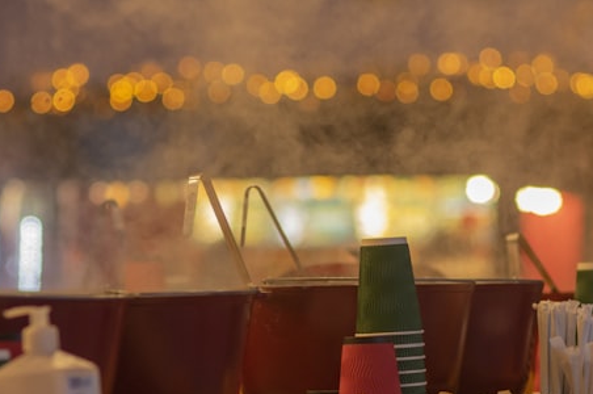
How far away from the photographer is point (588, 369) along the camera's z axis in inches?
84.5

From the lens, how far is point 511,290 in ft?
7.31

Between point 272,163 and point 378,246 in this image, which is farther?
point 272,163

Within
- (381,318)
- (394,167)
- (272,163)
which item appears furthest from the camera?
(272,163)

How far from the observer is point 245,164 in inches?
234

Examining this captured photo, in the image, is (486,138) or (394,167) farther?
(486,138)

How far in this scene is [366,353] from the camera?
1946mm

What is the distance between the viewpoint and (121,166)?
6.50 meters

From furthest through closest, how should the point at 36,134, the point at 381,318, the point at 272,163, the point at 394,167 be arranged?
1. the point at 36,134
2. the point at 272,163
3. the point at 394,167
4. the point at 381,318

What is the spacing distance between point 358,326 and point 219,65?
3.92 meters

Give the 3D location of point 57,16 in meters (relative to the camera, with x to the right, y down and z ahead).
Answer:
(-1.09, -0.82, 7.03)

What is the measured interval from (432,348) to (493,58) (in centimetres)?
371

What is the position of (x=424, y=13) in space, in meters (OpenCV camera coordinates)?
(0.52, -0.74, 6.31)

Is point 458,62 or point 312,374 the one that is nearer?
point 312,374

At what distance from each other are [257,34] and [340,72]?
846 mm

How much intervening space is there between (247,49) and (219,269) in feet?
7.44

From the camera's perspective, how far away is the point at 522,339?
227cm

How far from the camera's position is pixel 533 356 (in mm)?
2614

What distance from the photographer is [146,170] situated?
21.3 ft

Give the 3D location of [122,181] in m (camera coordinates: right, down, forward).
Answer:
(-0.74, -0.06, 6.52)

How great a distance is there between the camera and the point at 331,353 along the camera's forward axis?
6.81 ft

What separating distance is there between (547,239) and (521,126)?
2.56 m

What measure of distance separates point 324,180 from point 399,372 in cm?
398
